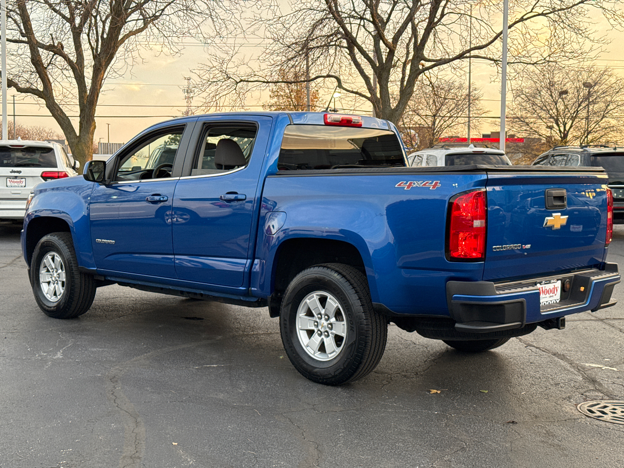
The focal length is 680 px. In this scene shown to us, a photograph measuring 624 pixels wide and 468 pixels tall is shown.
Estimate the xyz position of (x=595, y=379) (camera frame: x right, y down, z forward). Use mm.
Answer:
(2095, 1076, 5012)

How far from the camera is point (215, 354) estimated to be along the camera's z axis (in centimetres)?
562

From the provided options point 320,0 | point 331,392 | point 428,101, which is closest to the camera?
point 331,392

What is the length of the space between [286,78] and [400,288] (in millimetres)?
23178

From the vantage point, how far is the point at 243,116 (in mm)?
5586

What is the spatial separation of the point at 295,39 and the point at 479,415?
73.7 feet

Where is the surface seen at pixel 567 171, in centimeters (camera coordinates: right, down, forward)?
(171, -42, 454)

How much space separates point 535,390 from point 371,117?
272 cm

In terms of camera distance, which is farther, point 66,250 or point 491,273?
point 66,250

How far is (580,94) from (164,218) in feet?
152

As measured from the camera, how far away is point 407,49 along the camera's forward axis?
26.6 metres

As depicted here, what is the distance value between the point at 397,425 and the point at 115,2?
24.5 m

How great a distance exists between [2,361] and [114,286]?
3.79 metres

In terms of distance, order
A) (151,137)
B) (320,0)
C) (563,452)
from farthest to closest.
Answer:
(320,0) → (151,137) → (563,452)

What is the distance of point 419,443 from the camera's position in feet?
12.4

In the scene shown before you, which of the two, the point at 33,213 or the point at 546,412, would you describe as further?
the point at 33,213

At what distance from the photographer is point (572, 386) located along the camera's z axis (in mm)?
4871

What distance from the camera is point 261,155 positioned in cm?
528

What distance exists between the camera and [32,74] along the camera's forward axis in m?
27.5

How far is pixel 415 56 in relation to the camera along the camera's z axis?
86.8 feet

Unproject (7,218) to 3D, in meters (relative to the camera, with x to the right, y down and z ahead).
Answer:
(-5.97, -0.29, 13.30)

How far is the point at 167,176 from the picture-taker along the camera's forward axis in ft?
20.1

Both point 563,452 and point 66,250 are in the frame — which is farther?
point 66,250
